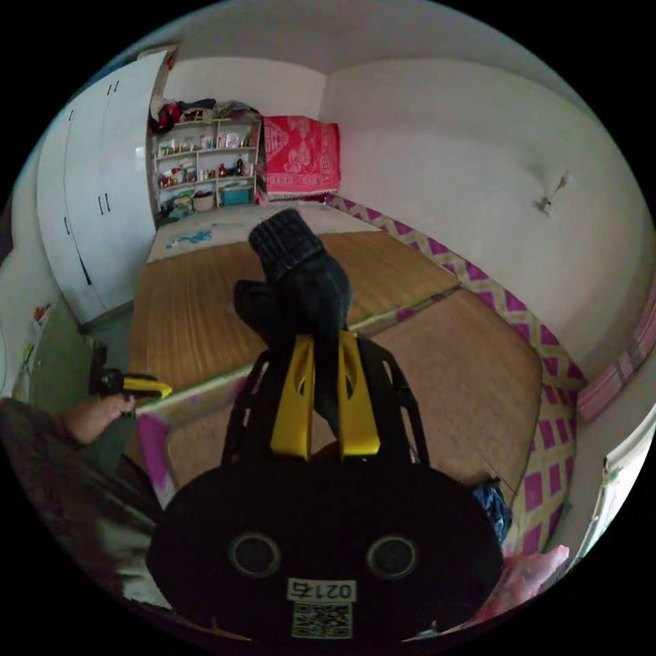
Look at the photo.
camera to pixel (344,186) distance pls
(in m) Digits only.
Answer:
2.09
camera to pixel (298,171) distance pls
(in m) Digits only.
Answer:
1.86
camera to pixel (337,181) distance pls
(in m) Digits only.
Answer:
2.12
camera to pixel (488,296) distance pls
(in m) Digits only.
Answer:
1.32
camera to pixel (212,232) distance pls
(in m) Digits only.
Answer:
1.25
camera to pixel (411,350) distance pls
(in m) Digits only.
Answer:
0.71
